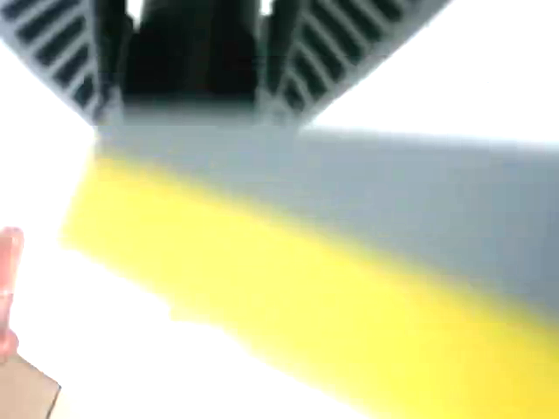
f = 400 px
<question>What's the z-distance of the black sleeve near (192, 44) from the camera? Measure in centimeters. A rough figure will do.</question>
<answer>8</answer>
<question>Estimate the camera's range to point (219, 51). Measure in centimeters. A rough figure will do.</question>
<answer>8</answer>
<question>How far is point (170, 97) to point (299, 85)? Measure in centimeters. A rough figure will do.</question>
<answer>3</answer>
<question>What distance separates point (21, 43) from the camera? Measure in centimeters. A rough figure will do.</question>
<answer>7</answer>
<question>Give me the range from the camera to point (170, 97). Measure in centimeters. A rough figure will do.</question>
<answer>8</answer>
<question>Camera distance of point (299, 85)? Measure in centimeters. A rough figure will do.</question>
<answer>8</answer>
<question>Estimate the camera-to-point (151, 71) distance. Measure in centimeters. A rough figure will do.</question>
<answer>9</answer>
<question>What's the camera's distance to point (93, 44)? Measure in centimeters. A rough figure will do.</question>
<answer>7</answer>
